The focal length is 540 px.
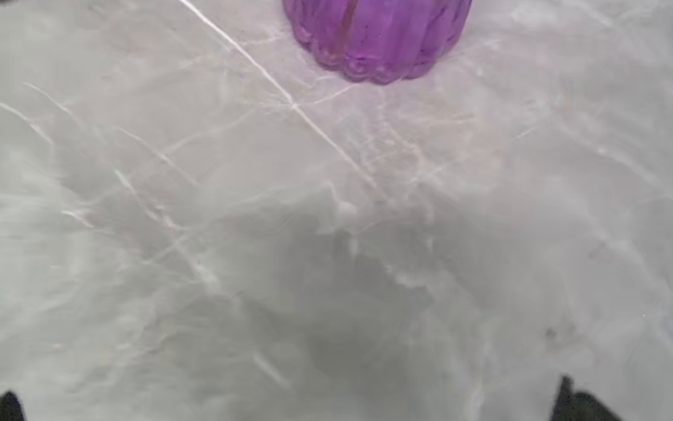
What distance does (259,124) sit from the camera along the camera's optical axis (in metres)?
0.290

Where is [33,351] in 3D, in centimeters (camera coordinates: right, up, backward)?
(-13.3, -5.7, -23.4)

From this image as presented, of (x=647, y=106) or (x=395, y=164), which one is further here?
(x=647, y=106)

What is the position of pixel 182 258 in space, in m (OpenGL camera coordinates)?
(-0.074, -0.020, -0.259)

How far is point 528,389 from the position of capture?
26.8 centimetres

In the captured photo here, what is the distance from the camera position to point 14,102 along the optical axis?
0.268 metres

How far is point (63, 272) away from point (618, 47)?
0.343m

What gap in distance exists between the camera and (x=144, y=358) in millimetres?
242

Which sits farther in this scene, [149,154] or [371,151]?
[371,151]

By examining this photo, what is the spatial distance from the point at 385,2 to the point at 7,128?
0.672 ft

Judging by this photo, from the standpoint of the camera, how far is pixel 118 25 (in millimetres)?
295

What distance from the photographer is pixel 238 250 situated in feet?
0.870

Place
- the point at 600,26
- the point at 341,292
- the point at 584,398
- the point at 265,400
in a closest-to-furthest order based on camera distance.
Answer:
the point at 584,398 → the point at 265,400 → the point at 341,292 → the point at 600,26

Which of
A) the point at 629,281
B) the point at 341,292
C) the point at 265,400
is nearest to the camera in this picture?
the point at 265,400

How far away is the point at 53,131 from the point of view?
10.54 inches

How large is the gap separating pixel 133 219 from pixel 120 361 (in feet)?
0.201

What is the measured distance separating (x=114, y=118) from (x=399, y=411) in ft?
0.634

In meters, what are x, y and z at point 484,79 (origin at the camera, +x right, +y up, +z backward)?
(0.087, 0.074, -0.325)

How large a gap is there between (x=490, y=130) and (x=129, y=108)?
201 millimetres

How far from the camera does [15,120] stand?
26.6 centimetres

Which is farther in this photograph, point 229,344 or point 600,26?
point 600,26

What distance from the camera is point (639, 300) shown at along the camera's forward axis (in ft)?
0.961

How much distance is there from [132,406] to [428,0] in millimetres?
220
